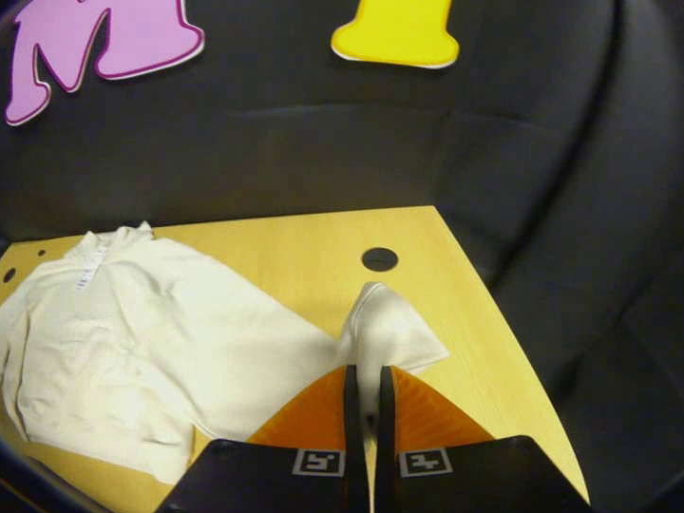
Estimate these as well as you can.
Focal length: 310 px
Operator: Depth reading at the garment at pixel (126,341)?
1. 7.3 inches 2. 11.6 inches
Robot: 2
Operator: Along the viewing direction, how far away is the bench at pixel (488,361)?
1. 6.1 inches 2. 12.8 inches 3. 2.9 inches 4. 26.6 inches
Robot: 2
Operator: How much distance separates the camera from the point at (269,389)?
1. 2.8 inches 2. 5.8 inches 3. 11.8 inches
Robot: 3
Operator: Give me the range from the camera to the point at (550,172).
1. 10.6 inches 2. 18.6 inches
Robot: 2
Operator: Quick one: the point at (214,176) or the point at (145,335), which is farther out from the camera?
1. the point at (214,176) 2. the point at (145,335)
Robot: 1
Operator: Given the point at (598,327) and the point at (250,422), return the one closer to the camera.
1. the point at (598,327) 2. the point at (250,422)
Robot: 2
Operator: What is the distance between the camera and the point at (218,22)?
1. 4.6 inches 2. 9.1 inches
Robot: 2
